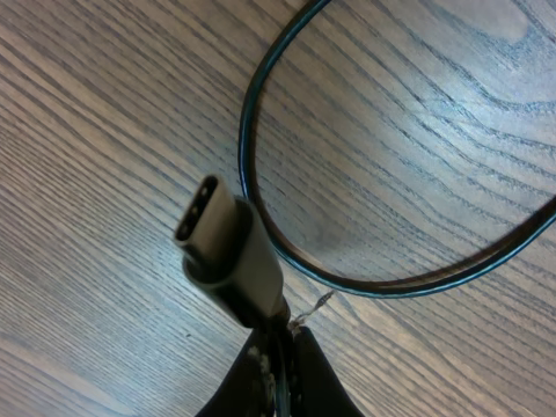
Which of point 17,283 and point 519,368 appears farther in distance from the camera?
point 17,283

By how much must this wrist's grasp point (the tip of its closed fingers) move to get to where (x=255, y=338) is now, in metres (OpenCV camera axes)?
(-0.006, -0.006, -0.014)

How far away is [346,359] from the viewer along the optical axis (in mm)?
195

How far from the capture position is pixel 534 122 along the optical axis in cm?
13.8

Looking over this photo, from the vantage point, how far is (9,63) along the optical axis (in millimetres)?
161

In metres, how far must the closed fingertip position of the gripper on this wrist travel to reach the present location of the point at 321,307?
0.093

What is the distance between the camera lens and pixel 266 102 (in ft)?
0.497

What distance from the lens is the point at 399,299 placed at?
176 mm

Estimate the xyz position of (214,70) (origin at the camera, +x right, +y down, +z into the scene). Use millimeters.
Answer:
(-25, -55, 149)

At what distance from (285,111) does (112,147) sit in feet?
0.259

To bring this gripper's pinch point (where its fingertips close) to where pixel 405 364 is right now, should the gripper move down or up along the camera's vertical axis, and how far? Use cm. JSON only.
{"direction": "down", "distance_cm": 4.6}

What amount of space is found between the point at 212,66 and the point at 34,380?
22.6cm

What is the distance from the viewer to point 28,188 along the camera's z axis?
183 millimetres

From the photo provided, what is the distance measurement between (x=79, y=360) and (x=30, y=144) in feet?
0.429

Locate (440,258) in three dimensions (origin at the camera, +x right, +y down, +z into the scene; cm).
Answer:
(7.2, 2.2, 16.5)

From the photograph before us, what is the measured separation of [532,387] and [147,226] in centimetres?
20.6

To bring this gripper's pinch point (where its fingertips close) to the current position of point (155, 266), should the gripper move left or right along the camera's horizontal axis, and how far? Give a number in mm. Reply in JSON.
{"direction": "left", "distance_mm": 62}

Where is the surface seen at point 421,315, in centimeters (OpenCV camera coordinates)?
(6.8, 5.1, 17.8)

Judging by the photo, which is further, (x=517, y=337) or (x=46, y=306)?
(x=46, y=306)

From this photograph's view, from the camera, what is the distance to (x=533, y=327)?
17.0cm

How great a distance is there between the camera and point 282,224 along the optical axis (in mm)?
171

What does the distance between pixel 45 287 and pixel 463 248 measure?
213 mm

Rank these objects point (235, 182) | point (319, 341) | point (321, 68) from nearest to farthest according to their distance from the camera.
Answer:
point (321, 68)
point (235, 182)
point (319, 341)

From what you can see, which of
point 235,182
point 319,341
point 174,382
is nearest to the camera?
point 235,182

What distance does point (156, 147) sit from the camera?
6.50 inches

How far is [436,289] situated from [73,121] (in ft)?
0.578
